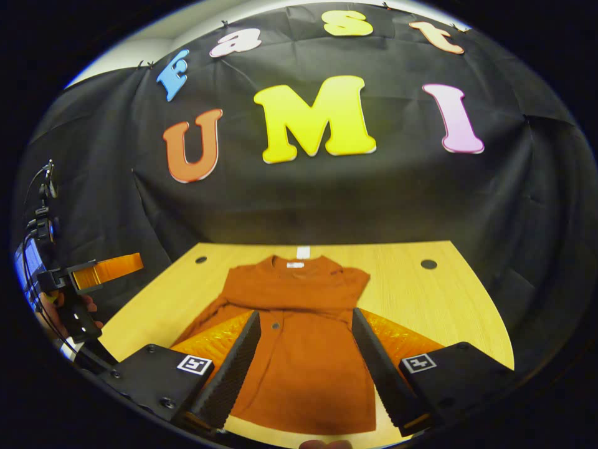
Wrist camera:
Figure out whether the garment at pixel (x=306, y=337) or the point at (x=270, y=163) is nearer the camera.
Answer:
The garment at pixel (x=306, y=337)
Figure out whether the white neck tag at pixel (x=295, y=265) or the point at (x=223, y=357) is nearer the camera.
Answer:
The point at (x=223, y=357)
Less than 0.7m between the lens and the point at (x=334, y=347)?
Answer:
Yep
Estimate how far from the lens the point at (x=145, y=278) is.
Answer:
Approx. 80cm
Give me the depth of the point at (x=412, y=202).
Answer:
Approx. 60cm
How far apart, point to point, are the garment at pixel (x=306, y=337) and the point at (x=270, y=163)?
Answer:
Approx. 59cm
